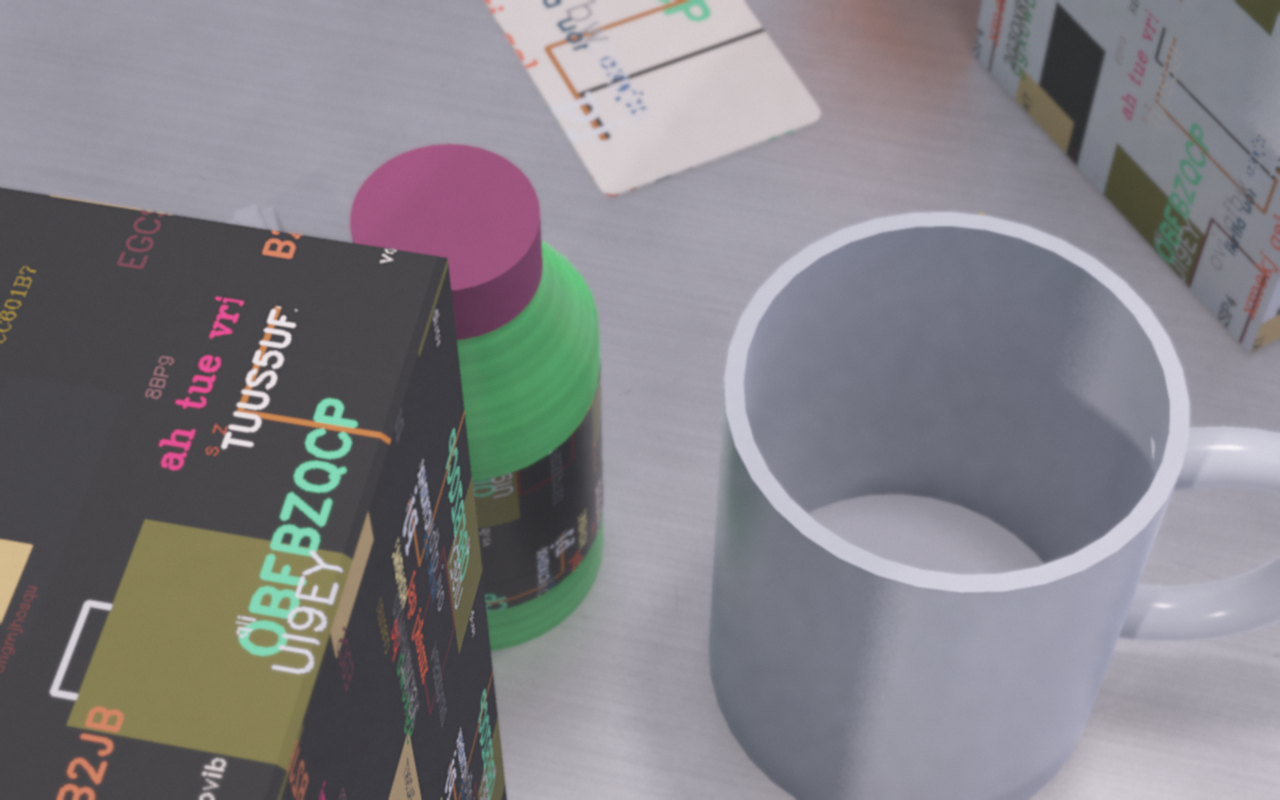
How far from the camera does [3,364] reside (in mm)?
200

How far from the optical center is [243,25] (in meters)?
0.511

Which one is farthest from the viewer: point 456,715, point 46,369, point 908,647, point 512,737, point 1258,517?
point 1258,517

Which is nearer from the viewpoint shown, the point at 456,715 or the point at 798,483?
the point at 456,715

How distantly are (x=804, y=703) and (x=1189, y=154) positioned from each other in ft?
0.490

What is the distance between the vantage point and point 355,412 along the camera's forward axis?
0.197m

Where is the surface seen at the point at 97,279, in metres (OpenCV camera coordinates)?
(-0.050, -0.011, 0.206)

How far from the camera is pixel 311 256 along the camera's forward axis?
0.207 meters

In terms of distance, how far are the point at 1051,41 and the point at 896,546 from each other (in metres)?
0.121

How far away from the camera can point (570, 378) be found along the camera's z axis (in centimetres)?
36.6

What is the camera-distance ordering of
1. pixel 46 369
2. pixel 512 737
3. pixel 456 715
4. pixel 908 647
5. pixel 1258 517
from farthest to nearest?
pixel 1258 517 > pixel 512 737 > pixel 908 647 > pixel 456 715 > pixel 46 369

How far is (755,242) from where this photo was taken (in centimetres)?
47.4

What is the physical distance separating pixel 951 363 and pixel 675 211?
0.102 meters

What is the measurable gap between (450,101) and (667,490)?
114 millimetres

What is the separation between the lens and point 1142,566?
13.91 inches

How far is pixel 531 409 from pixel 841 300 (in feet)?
0.186

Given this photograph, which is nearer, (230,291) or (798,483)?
(230,291)

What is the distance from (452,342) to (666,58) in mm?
297

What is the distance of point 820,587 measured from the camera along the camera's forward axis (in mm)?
340

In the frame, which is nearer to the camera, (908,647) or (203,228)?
(203,228)

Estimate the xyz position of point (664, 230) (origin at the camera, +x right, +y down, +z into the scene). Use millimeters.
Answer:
(5, -36, 476)

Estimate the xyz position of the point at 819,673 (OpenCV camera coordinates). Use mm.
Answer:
(29, 44, 360)

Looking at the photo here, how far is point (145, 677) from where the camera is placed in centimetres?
18.2
